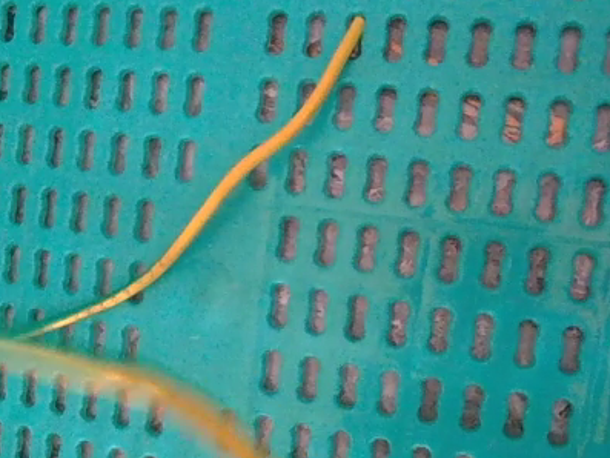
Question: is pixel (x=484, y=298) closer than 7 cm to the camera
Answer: No

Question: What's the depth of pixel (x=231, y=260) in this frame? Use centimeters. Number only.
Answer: 13.8

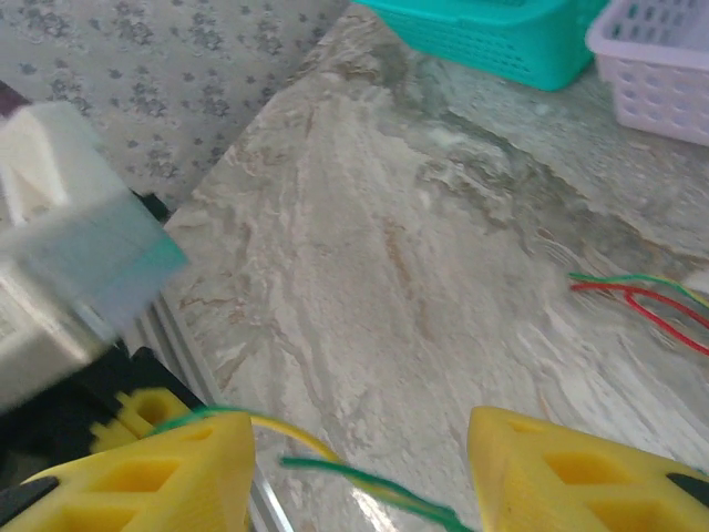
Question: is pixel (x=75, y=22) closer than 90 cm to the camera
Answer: Yes

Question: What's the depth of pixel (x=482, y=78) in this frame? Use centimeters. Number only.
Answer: 39.2

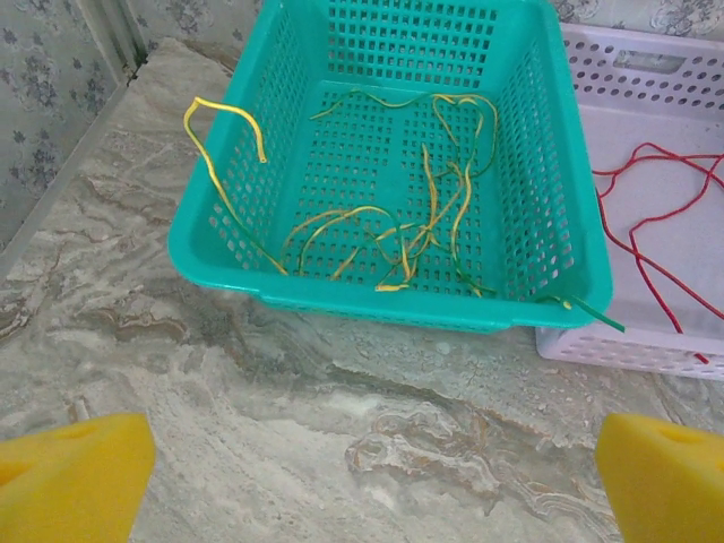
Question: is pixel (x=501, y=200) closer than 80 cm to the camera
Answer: Yes

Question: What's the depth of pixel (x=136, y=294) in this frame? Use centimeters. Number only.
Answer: 35.3

